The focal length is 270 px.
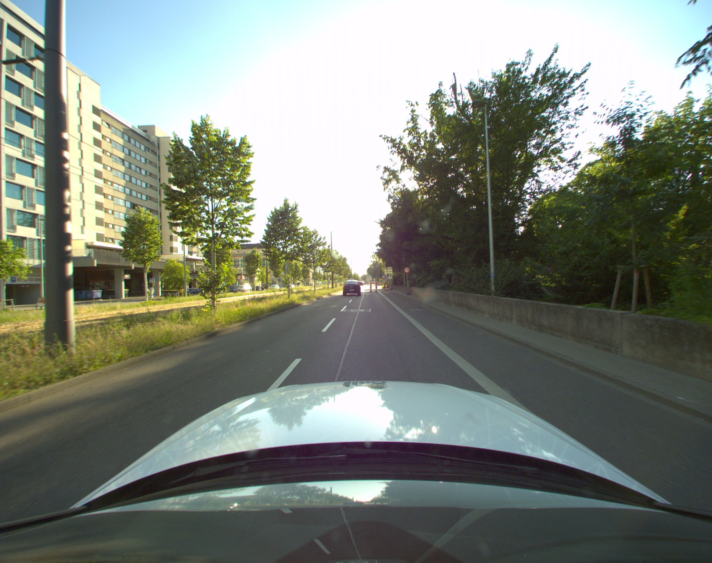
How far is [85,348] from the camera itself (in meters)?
5.48

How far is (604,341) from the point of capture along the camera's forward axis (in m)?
5.17

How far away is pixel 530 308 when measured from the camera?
7.52m

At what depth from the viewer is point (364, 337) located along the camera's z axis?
7438 millimetres

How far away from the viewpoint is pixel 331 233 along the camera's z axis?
45280 mm

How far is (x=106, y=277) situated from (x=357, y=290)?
45132mm

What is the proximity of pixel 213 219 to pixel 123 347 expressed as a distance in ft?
20.0

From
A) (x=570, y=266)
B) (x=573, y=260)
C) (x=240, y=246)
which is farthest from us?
(x=240, y=246)

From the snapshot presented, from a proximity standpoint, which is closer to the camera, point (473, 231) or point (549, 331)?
point (549, 331)

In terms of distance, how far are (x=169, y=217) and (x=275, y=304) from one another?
7.40 metres

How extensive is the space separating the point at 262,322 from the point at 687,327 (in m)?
10.7

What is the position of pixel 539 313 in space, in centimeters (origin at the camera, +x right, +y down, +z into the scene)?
(475, 89, 708)

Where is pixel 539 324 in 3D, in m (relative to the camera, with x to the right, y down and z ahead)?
(4.76, 1.18, 7.09)

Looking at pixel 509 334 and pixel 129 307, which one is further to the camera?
pixel 129 307

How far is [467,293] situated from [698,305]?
26.2ft

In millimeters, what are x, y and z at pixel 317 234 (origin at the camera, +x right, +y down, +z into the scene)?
(-4910, -5017, 29917)

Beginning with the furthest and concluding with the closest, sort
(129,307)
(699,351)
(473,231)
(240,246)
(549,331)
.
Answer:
(129,307) → (473,231) → (240,246) → (549,331) → (699,351)

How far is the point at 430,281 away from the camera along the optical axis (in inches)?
900

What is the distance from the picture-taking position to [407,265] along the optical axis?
33.6 meters

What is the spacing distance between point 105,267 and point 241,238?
4655cm

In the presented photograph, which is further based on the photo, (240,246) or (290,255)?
(290,255)

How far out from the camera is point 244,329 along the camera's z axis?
8.69 meters

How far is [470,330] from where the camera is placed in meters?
8.24
